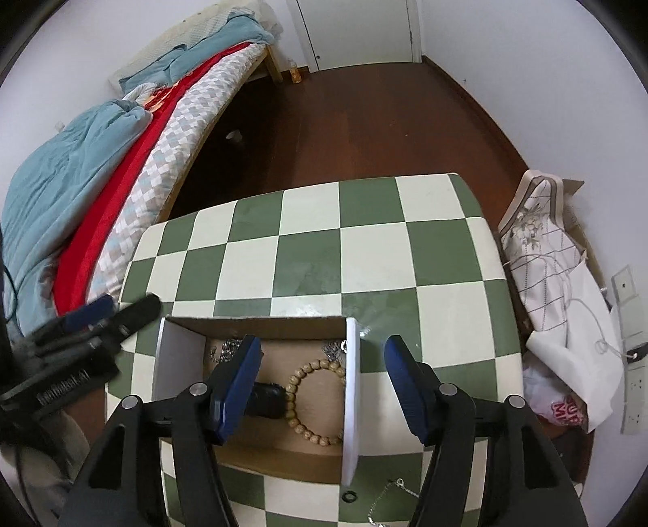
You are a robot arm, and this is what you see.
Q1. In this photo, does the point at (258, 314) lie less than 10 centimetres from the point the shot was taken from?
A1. no

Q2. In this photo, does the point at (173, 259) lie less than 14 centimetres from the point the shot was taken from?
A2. no

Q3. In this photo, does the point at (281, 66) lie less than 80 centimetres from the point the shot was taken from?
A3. no

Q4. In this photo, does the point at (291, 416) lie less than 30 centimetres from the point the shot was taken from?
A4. yes

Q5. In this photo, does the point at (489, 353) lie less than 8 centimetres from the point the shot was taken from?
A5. no

